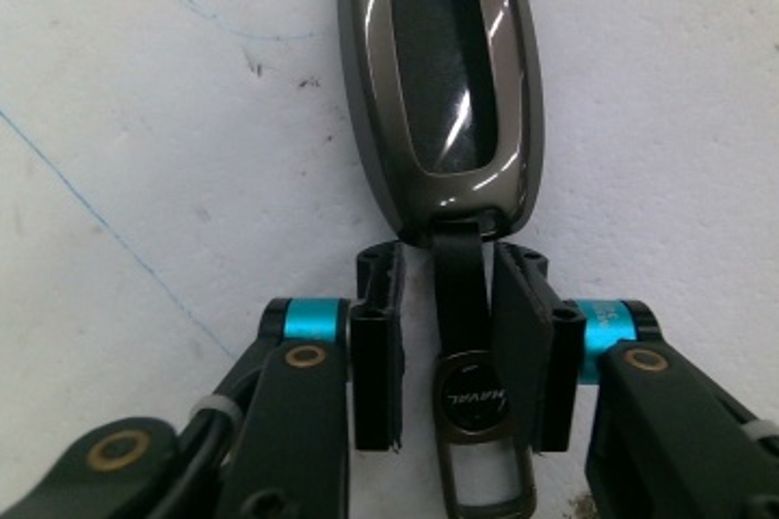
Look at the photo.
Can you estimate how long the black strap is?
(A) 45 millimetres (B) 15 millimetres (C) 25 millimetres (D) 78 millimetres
C
